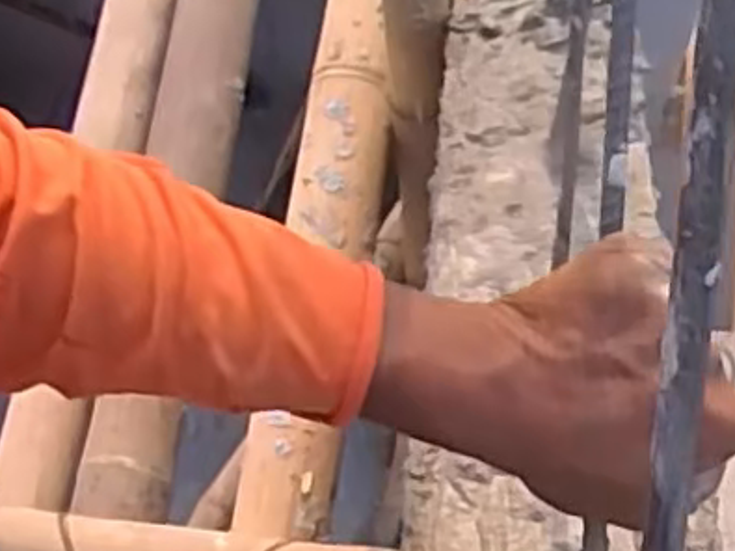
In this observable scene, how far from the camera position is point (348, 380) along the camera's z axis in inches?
15.55

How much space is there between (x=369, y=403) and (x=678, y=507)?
0.21 metres

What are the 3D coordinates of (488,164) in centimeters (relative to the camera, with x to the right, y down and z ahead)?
(7.7, -7.0, 72.1)

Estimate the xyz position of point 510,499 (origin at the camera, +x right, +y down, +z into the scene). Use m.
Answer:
(0.065, 0.102, 0.514)

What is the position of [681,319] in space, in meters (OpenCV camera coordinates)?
(0.049, 0.007, 0.176)

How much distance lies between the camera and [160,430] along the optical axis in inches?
39.72

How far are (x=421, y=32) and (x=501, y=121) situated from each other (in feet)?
0.55

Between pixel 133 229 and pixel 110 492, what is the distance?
639 millimetres

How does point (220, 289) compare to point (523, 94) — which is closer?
point (220, 289)

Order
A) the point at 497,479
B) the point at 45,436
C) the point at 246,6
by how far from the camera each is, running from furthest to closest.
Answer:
the point at 246,6
the point at 45,436
the point at 497,479

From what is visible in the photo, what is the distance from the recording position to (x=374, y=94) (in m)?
1.06

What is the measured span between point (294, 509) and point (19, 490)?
0.24 meters

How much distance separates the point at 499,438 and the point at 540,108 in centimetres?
43.2

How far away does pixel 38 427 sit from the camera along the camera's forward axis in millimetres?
972

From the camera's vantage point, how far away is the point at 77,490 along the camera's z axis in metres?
0.98

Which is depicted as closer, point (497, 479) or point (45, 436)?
point (497, 479)

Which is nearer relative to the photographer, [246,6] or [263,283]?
[263,283]

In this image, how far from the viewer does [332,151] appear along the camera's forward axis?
1.04 m

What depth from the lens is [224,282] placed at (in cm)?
39.1

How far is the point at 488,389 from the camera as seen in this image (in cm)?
39.3

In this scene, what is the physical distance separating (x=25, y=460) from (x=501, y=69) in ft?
1.69

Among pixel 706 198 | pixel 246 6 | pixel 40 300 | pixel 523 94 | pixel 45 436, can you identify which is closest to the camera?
pixel 706 198

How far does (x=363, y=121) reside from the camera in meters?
1.05
